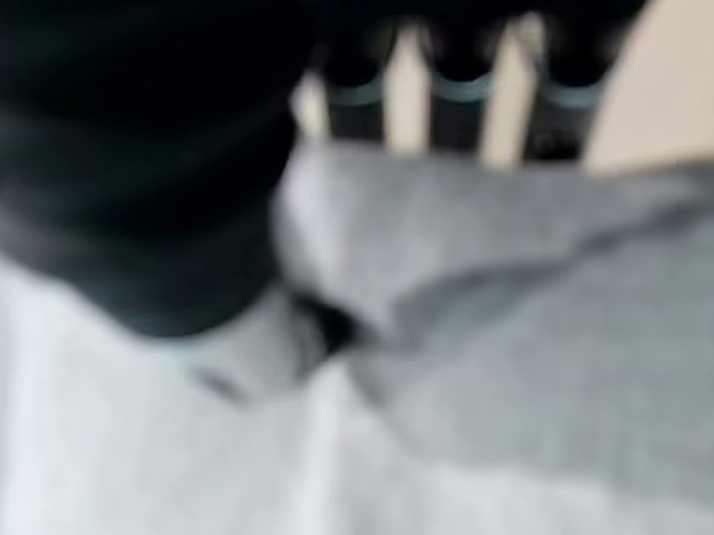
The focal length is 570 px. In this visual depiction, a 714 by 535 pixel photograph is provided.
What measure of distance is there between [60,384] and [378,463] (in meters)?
0.07

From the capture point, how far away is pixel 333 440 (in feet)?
0.37

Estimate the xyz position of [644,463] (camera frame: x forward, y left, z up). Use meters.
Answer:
(0.100, -0.054, -0.037)

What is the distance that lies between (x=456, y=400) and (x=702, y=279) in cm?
5.4

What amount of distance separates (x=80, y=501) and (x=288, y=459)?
0.04 metres

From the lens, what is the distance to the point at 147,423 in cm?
11.7

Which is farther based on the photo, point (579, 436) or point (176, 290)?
point (579, 436)

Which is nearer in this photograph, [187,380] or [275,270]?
[275,270]

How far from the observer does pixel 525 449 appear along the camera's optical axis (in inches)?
4.11

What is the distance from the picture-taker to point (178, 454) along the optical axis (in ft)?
0.38

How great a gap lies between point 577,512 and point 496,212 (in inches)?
2.35

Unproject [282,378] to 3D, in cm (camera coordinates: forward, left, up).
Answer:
(9.3, 1.2, -1.8)

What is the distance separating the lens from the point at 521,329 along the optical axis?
0.11m

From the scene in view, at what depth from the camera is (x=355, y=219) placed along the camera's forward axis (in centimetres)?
11.9

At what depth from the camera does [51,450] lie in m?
0.12

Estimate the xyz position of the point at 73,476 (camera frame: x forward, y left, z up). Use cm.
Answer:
(11.5, 5.5, -4.1)

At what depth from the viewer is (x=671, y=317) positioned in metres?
0.10

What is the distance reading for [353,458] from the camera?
0.363ft

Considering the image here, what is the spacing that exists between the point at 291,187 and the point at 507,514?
0.08 meters

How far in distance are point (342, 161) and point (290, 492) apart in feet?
0.22

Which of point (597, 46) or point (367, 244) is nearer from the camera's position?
point (597, 46)
